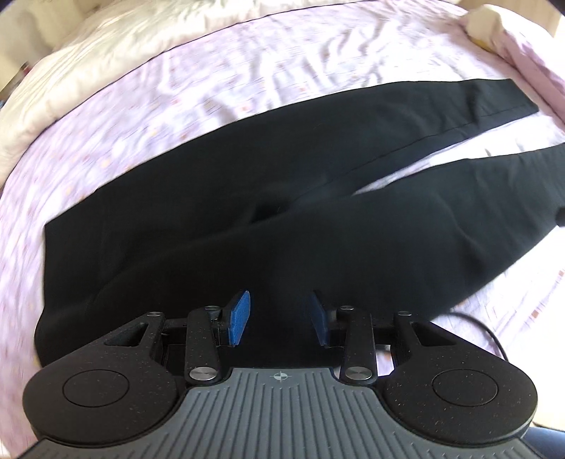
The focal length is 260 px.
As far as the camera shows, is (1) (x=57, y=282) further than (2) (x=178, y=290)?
Yes

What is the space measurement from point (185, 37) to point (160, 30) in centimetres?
6.6

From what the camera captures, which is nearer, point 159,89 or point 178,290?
point 178,290

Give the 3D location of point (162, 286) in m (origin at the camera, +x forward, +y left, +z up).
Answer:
(0.189, 0.092, -0.040)

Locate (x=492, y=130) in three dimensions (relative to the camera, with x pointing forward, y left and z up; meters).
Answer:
(0.260, -0.302, 0.148)

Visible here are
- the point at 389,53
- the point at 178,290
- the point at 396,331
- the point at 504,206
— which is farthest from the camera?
the point at 389,53

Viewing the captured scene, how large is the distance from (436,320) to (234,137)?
281 millimetres

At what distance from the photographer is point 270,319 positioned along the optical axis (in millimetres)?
191

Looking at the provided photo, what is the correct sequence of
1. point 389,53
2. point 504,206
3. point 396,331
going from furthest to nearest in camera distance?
point 389,53 > point 504,206 > point 396,331

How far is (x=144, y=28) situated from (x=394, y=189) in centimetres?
66.0

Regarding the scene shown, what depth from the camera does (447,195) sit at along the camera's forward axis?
0.223m

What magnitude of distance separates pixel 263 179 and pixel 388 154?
5.21 inches

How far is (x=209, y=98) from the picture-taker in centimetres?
33.7

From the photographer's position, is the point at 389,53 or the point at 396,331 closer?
the point at 396,331

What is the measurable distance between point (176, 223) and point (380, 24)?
597mm

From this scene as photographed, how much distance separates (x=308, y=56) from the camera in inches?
14.40

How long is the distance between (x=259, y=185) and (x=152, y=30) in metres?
0.532

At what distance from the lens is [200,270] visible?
19.2 cm

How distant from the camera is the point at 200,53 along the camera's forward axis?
0.430 meters

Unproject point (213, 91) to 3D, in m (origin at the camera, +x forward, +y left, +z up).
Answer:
(0.344, 0.102, 0.215)

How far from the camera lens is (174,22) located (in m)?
0.412

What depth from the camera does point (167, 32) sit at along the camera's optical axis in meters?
0.417

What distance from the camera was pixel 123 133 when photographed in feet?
1.115
